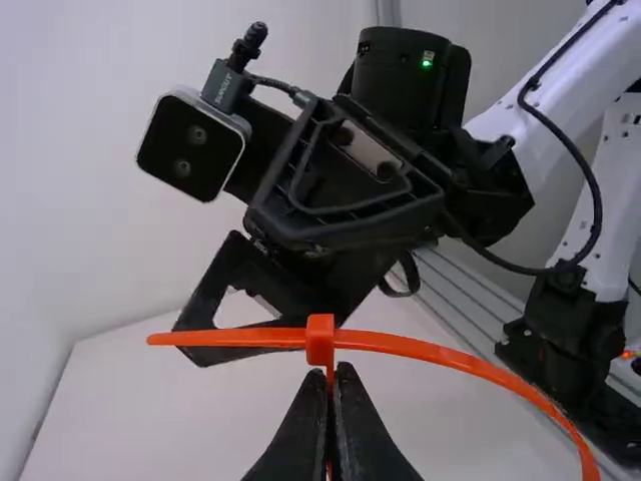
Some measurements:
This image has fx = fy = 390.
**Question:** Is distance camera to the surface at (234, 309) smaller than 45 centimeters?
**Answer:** no

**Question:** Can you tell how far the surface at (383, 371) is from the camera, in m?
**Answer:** about 0.609 meters

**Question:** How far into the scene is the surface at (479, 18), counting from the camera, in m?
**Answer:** about 0.836 meters

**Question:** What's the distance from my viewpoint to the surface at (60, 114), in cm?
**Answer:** about 67.4 centimeters

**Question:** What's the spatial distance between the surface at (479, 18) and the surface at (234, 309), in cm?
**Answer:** about 82.0 centimeters

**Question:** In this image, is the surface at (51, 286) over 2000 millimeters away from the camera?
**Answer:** no

